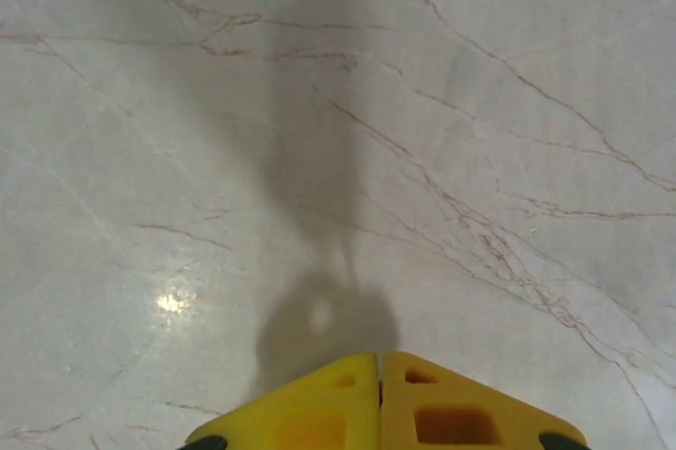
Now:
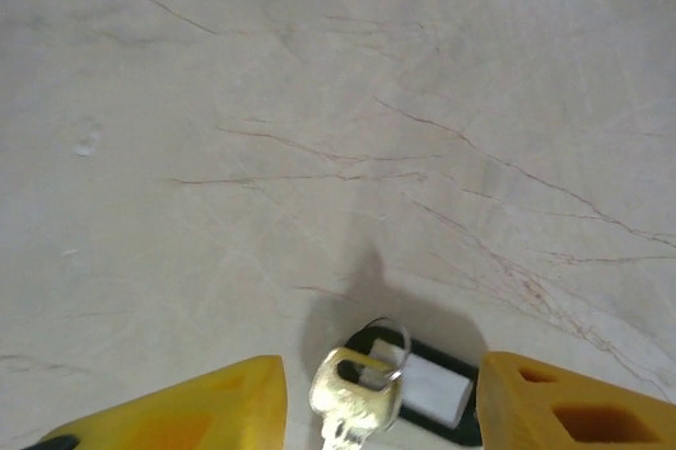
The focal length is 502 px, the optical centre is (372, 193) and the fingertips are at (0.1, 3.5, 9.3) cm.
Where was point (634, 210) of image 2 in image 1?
[659, 147]
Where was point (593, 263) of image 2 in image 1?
[584, 218]
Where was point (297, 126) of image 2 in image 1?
out of view
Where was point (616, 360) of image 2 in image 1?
[582, 338]
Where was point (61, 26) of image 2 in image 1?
out of view
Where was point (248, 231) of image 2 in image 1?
[46, 131]
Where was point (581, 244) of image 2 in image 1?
[574, 190]
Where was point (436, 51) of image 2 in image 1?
out of view
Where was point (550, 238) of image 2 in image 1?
[533, 178]
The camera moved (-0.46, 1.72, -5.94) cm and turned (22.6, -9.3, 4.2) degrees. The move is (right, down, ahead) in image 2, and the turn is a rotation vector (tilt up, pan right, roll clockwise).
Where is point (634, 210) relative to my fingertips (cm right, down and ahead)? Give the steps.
Match in image 1: (659, 147)
Lens distortion: small
Without the rotation = (659, 147) rotated by (-22.6, 9.3, -4.2) degrees = (796, 329)
Shift in x = 796 − 634 = 162 px
Pixels from centre = 796 − 372 = 424 px
Depth = (focal length × move right − pixels from centre × move ahead) / shift = (502 × (-0.46) − 424 × (-5.94)) / 162 = (-230.92 − (-2518.56)) / 162 = 2287.64 / 162 = 14.1 cm
Right of the camera = (x − centre x) × depth / focal length = (634 − 372) × 14.1 / 502 = 7.4 cm
Down from the camera = (y − centre y) × depth / focal length = (210 − 193) × 14.1 / 502 = 0.5 cm
From the fingertips = (right, down, depth) − fingertips = (7.4, 0.5, 14.1) − (0.1, 3.5, 9.3) = (7.3, -3.0, 4.8) cm
Between the fingers? no
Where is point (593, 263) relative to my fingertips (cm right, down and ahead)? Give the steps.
Match in image 1: (584, 218)
Lens distortion: small
Without the rotation = (584, 218) rotated by (-22.6, 9.3, -4.2) degrees = (728, 422)
Shift in y = 422 − 263 = 159 px
Pixels from centre = 422 − 193 = 229 px
Depth = (focal length × move down − pixels from centre × move ahead) / shift = (502 × 1.72 − 229 × (-5.94)) / 159 = (863.44 − (-1360.26)) / 159 = 2223.7 / 159 = 14.0 cm
Right of the camera = (x − centre x) × depth / focal length = (593 − 372) × 14.0 / 502 = 6.2 cm
Down from the camera = (y − centre y) × depth / focal length = (263 − 193) × 14.0 / 502 = 2.0 cm
From the fingertips = (right, down, depth) − fingertips = (6.2, 2.0, 14.0) − (0.1, 3.5, 9.3) = (6.1, -1.5, 4.7) cm
Between the fingers? no
